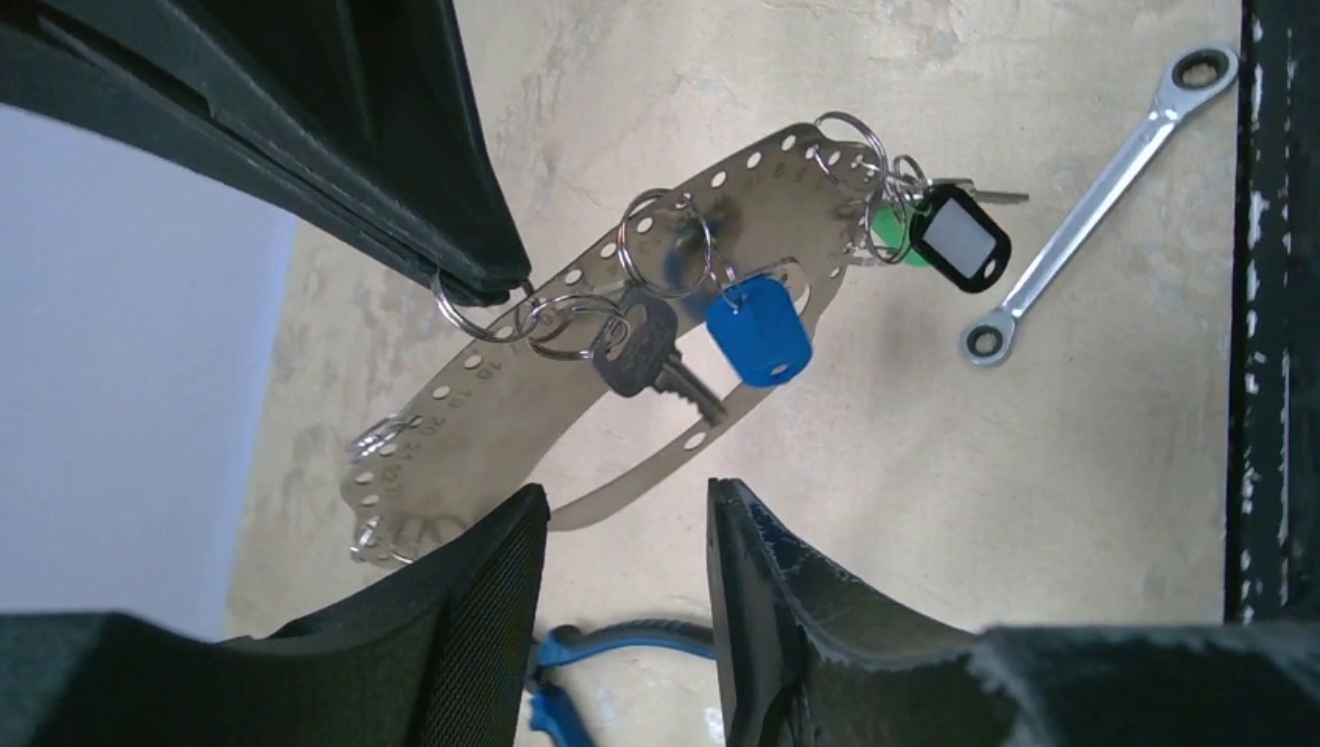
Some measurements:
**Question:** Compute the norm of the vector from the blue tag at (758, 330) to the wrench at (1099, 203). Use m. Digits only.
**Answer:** 0.179

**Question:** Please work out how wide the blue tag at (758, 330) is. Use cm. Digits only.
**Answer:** 2.1

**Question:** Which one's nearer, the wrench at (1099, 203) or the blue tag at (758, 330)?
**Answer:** blue tag

